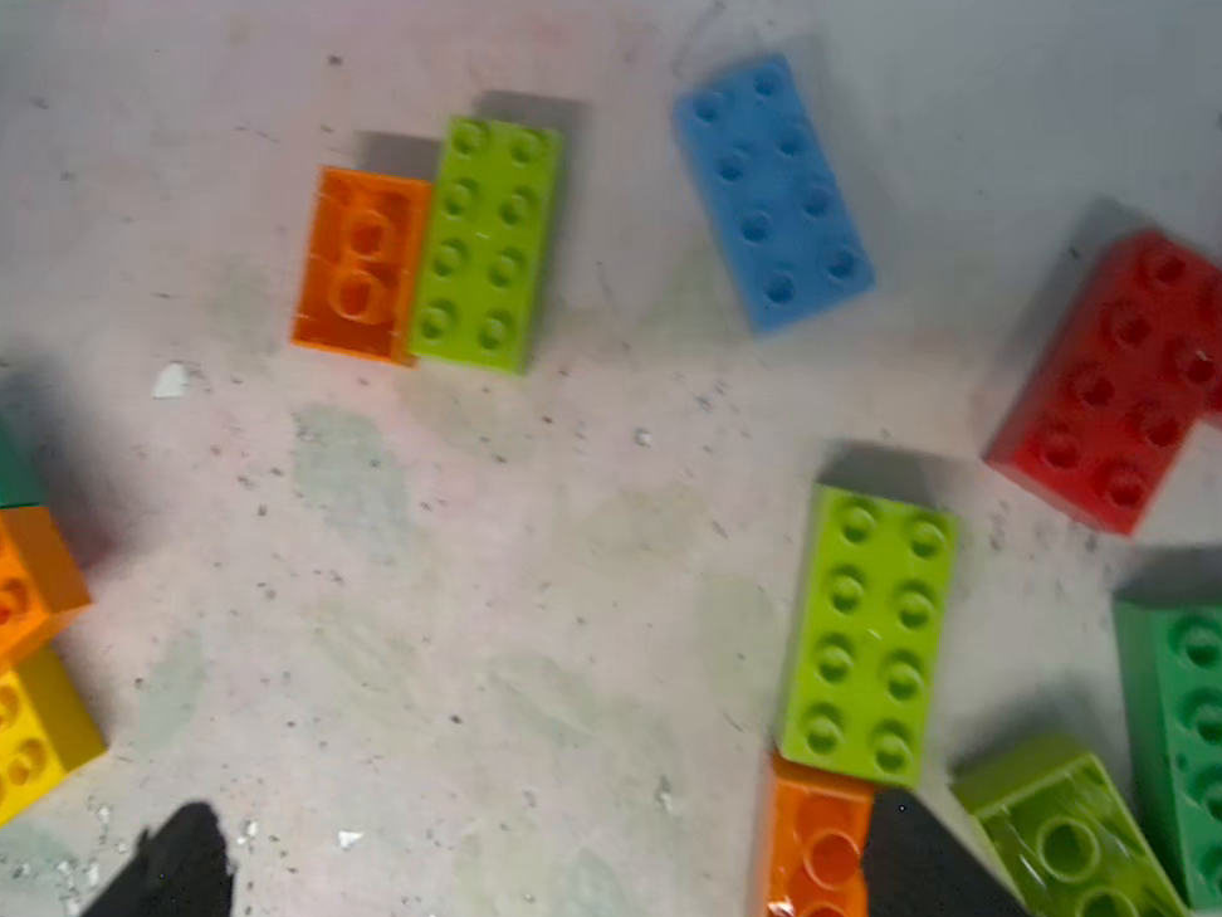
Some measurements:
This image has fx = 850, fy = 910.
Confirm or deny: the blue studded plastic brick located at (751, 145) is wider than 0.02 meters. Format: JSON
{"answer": true}

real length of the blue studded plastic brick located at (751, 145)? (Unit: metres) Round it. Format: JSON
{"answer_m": 0.06}

